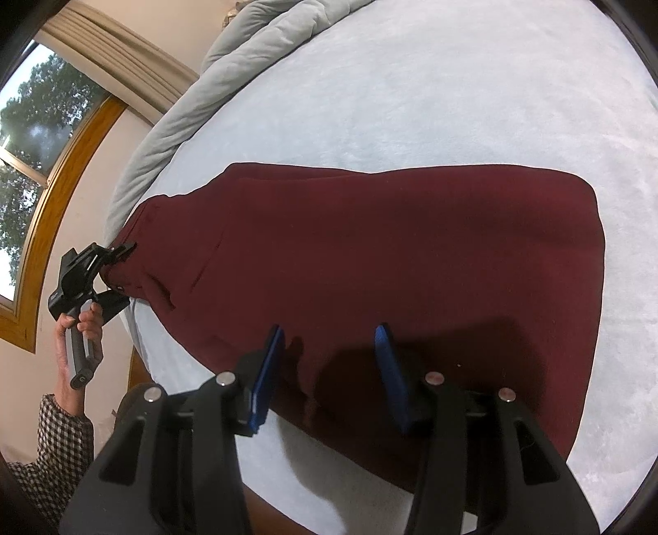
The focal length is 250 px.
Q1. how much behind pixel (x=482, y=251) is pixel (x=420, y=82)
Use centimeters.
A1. 9.8 cm

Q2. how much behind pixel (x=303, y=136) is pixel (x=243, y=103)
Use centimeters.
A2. 18.9 cm

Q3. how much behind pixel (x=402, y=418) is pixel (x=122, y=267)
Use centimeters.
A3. 22.7 cm

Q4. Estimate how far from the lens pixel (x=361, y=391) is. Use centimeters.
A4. 12.1 cm

